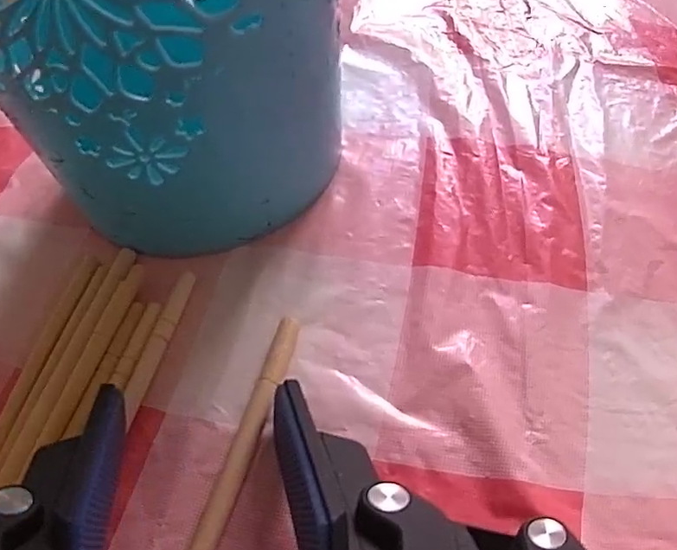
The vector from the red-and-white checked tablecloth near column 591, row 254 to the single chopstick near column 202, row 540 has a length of 5.3 inches.
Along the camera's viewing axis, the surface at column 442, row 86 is 7.9 inches out.
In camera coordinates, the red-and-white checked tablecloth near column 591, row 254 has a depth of 5.9 inches.
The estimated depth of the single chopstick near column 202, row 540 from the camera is 4.3 inches.
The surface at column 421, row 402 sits 5.1 inches from the camera.
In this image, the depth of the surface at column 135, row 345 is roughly 5.6 inches.
